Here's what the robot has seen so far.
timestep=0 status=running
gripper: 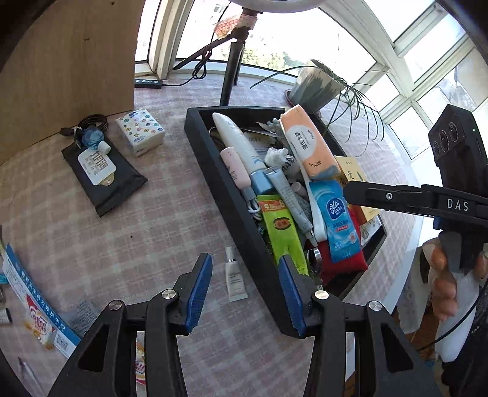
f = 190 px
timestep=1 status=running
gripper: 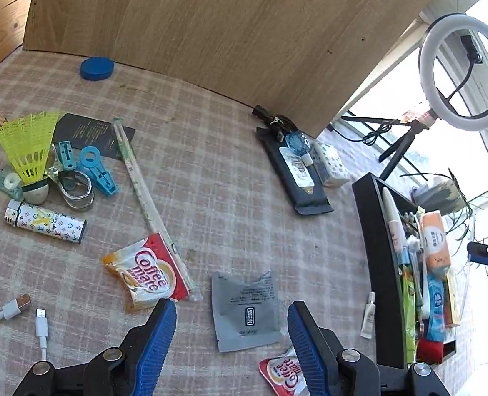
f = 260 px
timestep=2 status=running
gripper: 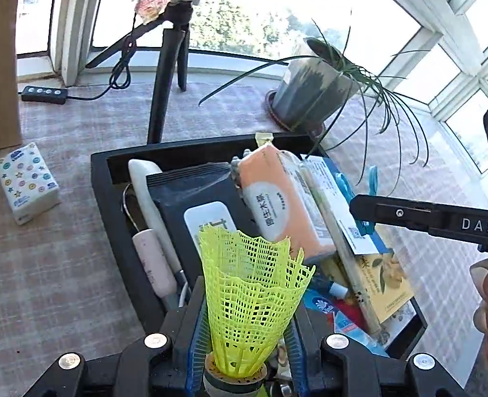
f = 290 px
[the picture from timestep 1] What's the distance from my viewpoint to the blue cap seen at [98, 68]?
The blue cap seen at [98, 68] sits about 28.1 cm away.

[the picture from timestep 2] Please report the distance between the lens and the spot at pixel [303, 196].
I'd estimate 24.7 cm.

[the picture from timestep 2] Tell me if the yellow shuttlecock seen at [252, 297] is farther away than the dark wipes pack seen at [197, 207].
no

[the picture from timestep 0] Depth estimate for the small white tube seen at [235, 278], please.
About 22.5 cm.

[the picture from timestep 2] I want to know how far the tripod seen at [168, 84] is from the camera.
It's 29.9 cm away.

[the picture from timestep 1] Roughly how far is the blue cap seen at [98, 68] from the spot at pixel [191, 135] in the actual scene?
Approximately 17.2 cm.

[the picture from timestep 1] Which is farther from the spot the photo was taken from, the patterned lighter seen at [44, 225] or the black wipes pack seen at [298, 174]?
That's the black wipes pack.

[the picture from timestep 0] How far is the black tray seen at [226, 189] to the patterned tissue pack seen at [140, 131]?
It comes to 15.5 cm.

